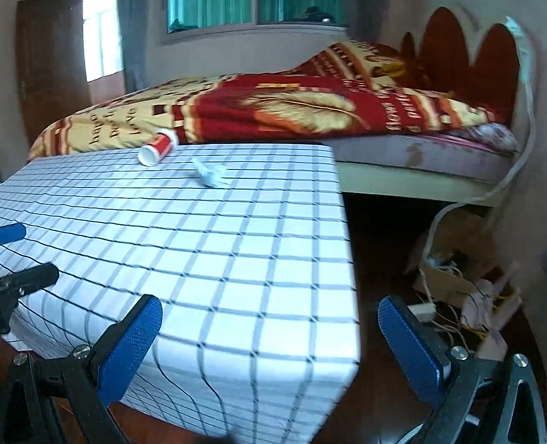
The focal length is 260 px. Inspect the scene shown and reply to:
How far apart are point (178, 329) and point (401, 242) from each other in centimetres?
94.8

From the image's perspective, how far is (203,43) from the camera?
1681mm

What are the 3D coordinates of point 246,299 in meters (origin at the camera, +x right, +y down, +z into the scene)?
(-0.026, 0.073, 0.232)

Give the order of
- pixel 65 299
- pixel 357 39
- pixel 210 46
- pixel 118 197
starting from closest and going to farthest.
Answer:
pixel 65 299 → pixel 118 197 → pixel 357 39 → pixel 210 46

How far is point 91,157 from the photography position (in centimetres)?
61.6

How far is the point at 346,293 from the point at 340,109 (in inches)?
20.83

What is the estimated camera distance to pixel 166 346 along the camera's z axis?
0.634 feet

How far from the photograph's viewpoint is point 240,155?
537 mm

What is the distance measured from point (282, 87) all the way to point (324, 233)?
72.0cm

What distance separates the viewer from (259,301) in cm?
22.9

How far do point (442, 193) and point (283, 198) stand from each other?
62.3cm

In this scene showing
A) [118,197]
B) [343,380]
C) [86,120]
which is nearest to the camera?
[343,380]

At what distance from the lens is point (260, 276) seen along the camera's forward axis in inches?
10.03

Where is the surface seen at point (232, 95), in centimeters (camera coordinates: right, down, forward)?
(-11.9, -36.6, 67.2)

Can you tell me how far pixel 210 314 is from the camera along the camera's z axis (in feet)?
0.715

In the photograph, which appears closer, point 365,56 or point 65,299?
point 65,299

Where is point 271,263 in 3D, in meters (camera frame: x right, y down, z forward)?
(-0.002, 0.044, 0.270)

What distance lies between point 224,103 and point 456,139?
685 mm

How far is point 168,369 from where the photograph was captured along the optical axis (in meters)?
0.198

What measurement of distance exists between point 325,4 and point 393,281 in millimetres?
2142

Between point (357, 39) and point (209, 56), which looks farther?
point (209, 56)

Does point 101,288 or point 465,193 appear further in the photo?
point 465,193

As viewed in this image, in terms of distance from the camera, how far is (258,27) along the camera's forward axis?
5.261 feet
